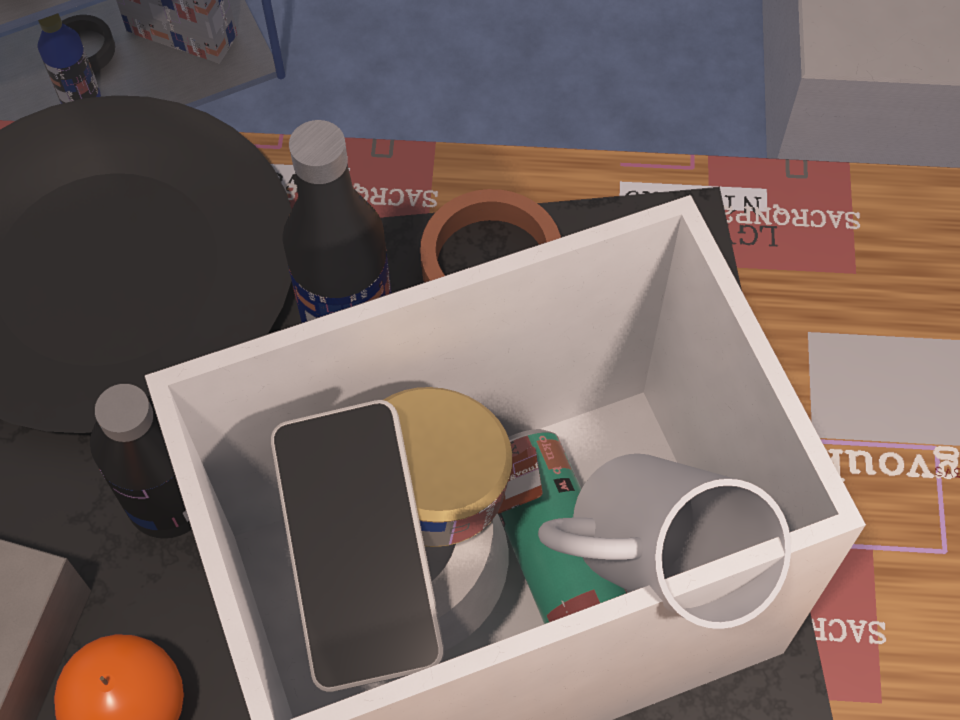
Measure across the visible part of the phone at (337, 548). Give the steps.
Real size ≈ 6.9 cm
Endpoints: (291, 558), (421, 532)
Size in pixels = sqrt((421 - 291)^2 + (558 - 532)^2) = 133 px
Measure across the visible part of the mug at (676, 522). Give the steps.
Real size ≈ 6.1 cm
Endpoints: (645, 586), (703, 470)
Size in pixels = sqrt((703 - 645)^2 + (586 - 470)^2) = 130 px
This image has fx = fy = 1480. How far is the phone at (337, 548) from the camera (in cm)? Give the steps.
Distance from the camera = focal length * real size / size in pixels = 1480 * 6.9 / 133 = 76.8 cm
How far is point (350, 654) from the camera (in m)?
0.742
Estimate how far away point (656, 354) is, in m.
0.917
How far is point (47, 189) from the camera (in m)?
1.049
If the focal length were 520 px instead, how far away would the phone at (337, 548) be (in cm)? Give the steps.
Distance from the camera = focal length * real size / size in pixels = 520 * 6.9 / 133 = 27.0 cm
